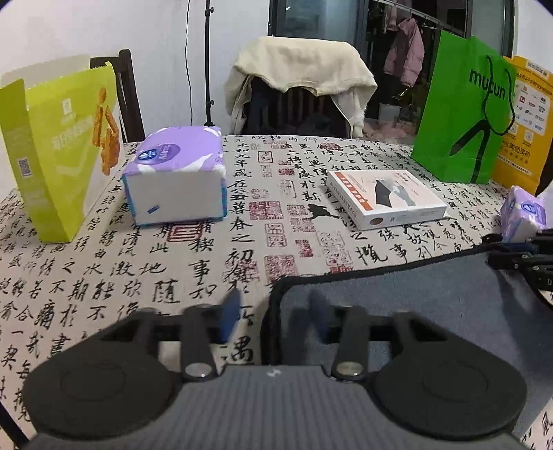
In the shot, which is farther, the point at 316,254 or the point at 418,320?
the point at 316,254

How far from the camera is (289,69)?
97.6 centimetres

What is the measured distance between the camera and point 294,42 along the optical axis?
0.924 metres

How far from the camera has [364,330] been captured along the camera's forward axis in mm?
78

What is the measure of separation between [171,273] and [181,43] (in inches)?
55.61

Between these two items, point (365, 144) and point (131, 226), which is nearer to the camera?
point (131, 226)

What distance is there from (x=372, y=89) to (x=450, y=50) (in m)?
0.882

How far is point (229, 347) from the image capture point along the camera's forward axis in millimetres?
156

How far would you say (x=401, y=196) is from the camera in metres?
0.276

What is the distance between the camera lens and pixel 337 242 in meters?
0.243

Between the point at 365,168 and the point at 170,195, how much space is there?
11.75 inches

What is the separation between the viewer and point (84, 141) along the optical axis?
231mm

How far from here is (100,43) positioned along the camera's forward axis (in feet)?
1.700

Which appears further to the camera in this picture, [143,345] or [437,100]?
[437,100]

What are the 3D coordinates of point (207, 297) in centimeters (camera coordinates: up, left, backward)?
(-5.0, 5.1, -18.7)

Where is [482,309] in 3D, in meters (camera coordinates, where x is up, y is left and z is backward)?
(-0.070, -0.184, -0.166)

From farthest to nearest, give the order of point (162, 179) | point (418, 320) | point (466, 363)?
point (162, 179) > point (418, 320) > point (466, 363)

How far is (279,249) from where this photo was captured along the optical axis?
0.233 meters

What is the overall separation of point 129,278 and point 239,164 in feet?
0.762

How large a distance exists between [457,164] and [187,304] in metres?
0.464

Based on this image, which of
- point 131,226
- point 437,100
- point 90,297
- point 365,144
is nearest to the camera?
point 90,297

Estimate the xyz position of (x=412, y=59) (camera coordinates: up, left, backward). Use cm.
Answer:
(163.0, -130.9, -180.5)

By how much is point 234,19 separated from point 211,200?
1.520 m
